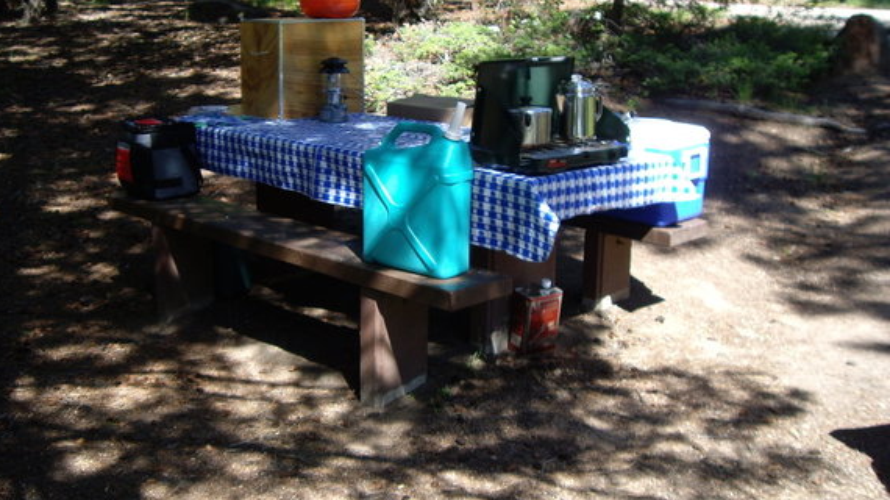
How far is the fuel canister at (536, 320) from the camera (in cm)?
447.2
